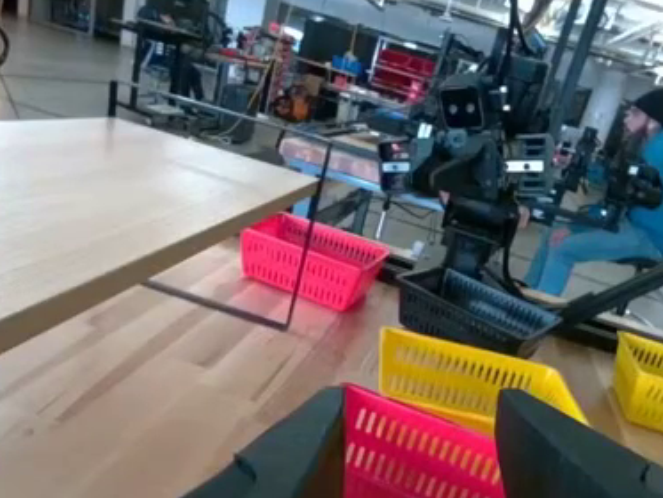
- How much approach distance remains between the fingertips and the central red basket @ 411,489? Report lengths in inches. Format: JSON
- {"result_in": 8.6}
